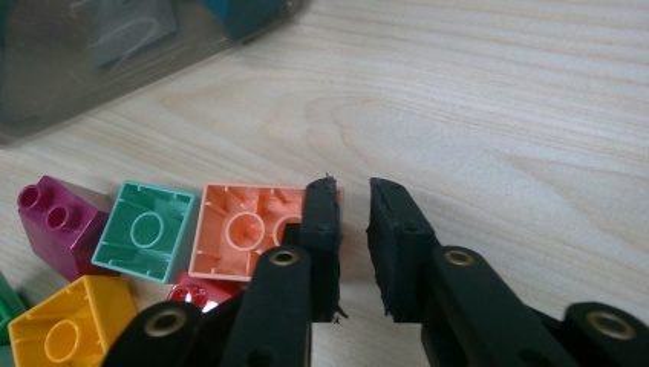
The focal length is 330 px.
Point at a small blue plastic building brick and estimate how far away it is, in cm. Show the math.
Location: (147, 237)
Endpoints: (136, 276), (160, 187)
Span in pixels = √((160 - 136)² + (276 - 187)²) = 92 px
True span ≈ 3.2 cm
Distance from the camera = focal length · true span / span in pixels = 330 · 3.2 / 92 = 11.5 cm
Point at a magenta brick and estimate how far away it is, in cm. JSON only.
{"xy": [63, 210], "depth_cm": 11.7}
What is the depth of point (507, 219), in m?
0.12
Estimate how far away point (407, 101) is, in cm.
13.9
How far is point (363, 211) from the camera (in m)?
0.13
